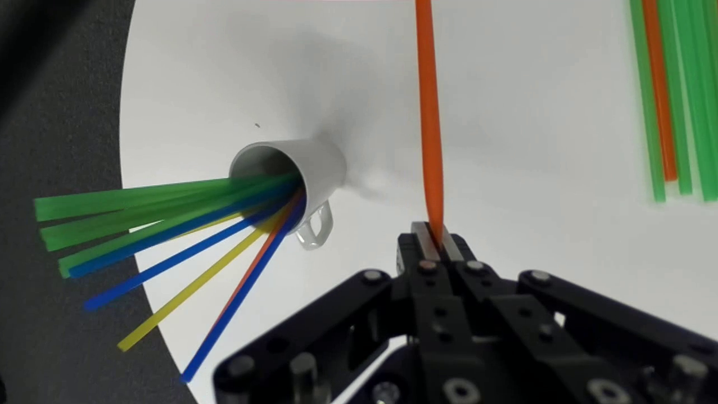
- Distance of the point at x=586, y=165 from the lens? Round it.
- Roughly 34 cm.
- How far away from the viewer does the point at x=63, y=70 sit? Round it.
- 173 cm.
- depth from camera for the white mug @ x=324, y=169
Round it.
- That's 37 cm.
- Camera-to-point at x=32, y=357 range? Round it.
- Depth: 265 cm.
- Distance from camera to the loose straws @ x=698, y=101: does it exceed 14 cm?
- yep
- Estimate the camera's range to the point at x=32, y=299. Round it.
- Approximately 243 cm.
- What's the depth of the point at x=575, y=186 in this frame? Round it.
- 34 cm or so.
